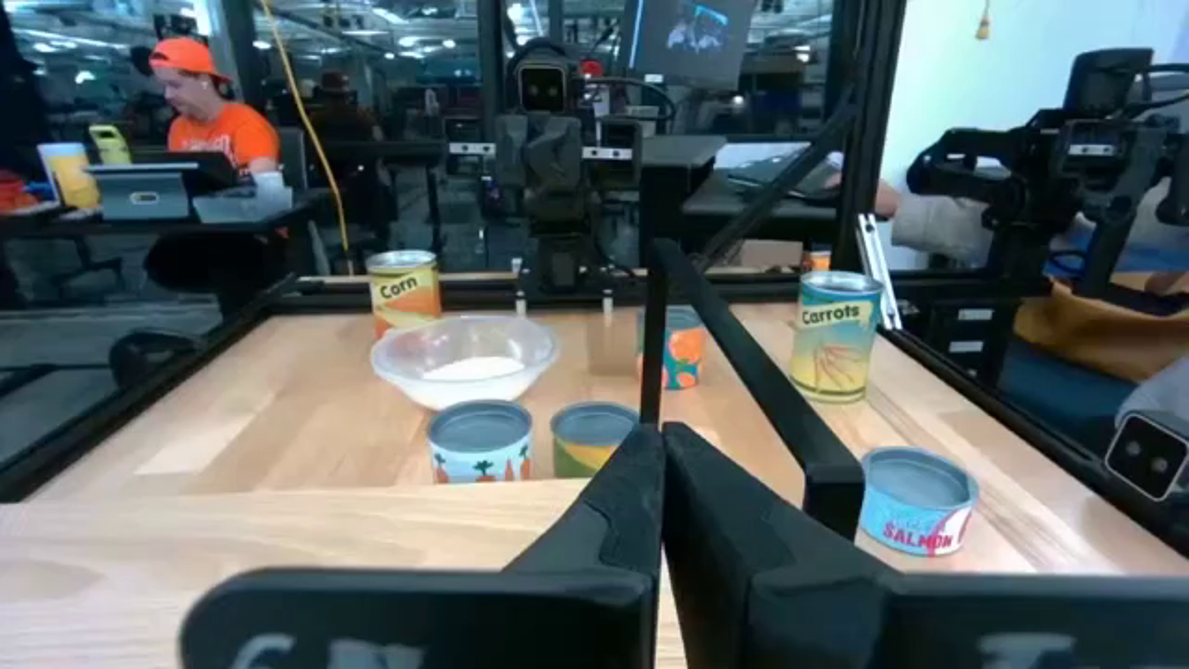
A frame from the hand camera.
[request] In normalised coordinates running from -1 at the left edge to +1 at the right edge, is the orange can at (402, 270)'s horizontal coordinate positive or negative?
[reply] Negative
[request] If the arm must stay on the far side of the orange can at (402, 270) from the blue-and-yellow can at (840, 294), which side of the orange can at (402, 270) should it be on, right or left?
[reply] Left
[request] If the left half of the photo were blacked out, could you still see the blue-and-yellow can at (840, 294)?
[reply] Yes
